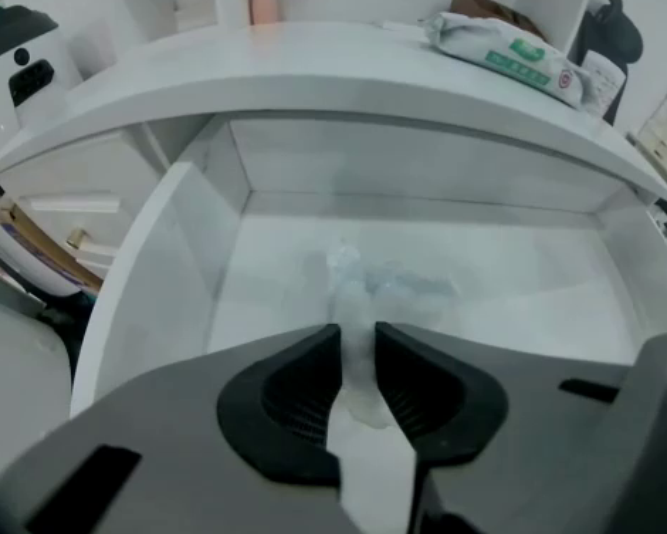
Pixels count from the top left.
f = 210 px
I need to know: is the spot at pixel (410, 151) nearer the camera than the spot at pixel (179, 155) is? no
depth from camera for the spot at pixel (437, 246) approximately 17.3 centimeters
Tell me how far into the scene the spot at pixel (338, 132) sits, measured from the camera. approximately 13.7 centimeters
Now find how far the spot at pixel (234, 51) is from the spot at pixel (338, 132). approximately 9.7 centimeters
